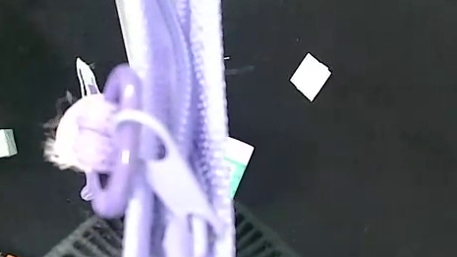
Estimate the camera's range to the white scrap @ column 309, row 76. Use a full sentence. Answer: From the lens, the white scrap @ column 309, row 76 is about 12 inches away.
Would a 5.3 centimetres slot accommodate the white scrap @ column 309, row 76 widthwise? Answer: Yes
